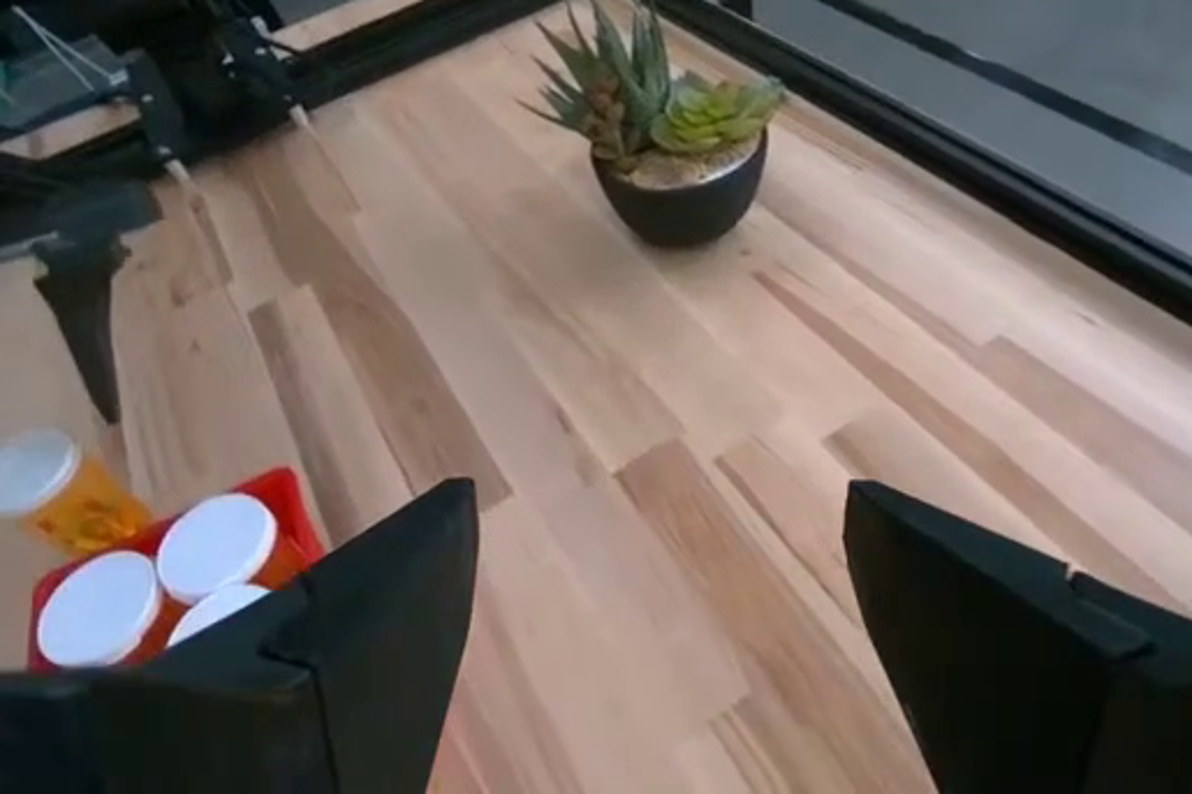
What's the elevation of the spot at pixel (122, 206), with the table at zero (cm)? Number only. 15.4
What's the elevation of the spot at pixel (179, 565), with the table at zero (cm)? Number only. 6.9
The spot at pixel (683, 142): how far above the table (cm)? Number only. 6.9
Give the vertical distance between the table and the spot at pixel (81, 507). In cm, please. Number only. 4.3
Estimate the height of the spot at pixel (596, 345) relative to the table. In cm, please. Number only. 0.0
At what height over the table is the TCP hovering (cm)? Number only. 21.2
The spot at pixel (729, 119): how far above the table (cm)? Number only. 7.4
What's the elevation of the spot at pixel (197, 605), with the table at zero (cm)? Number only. 6.9
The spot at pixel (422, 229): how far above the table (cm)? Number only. 0.0
